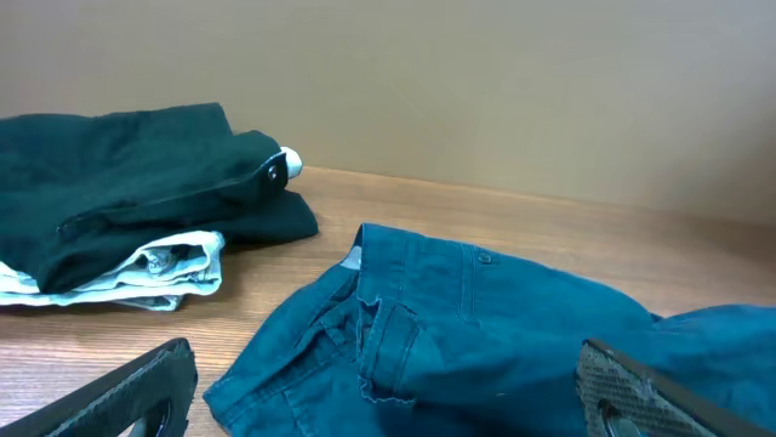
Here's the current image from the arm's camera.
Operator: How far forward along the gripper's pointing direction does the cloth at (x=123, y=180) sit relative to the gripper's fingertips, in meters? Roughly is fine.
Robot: 0.23 m or so.
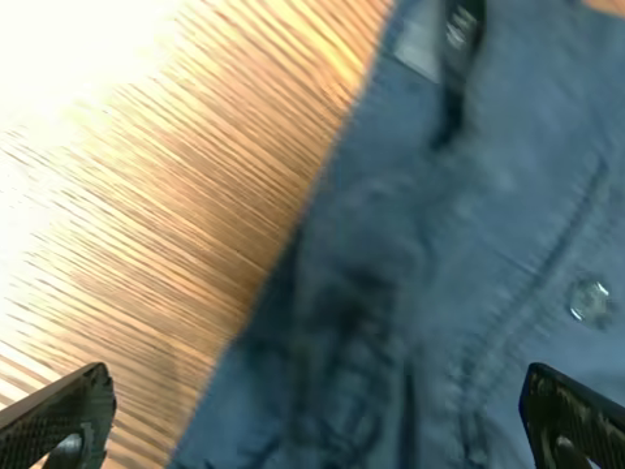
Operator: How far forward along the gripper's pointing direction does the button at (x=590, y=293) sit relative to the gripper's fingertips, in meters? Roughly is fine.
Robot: 0.08 m or so.
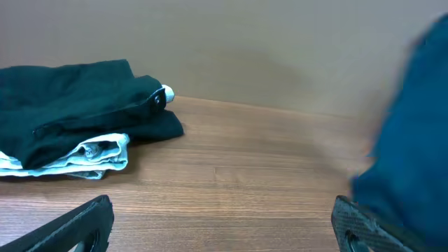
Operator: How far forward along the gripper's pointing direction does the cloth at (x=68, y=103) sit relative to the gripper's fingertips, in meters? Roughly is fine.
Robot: 0.23 m or so.
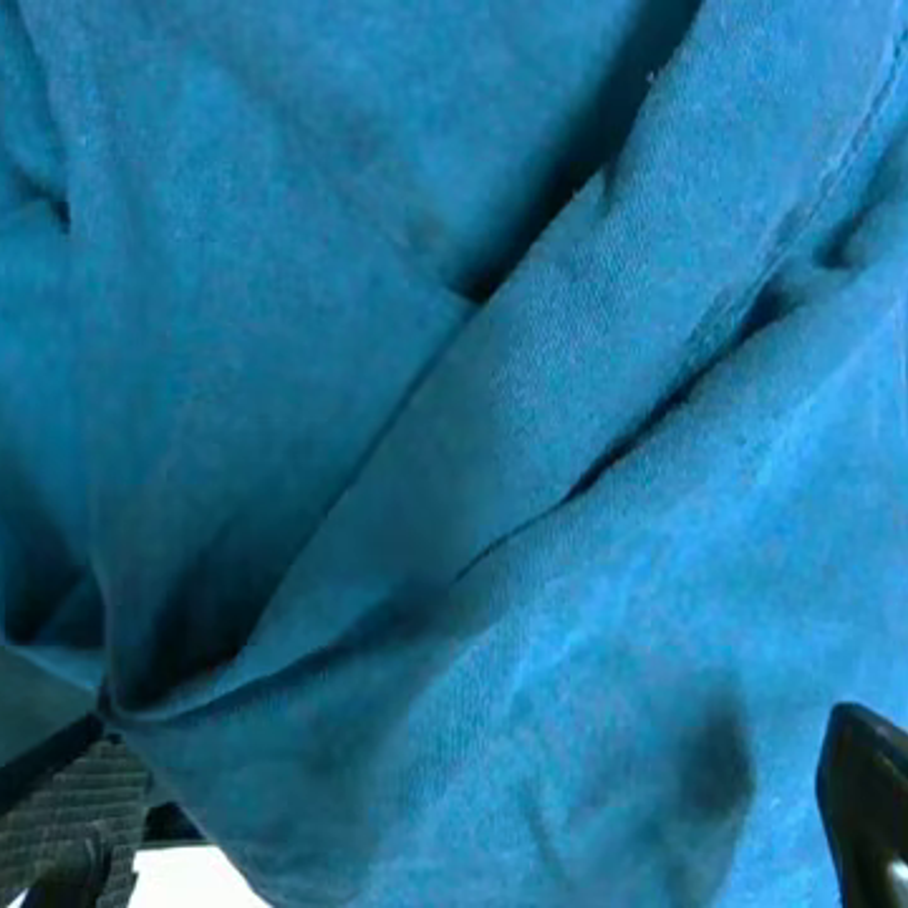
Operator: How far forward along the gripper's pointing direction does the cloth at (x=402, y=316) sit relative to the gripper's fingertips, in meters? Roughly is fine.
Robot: 0.04 m or so.
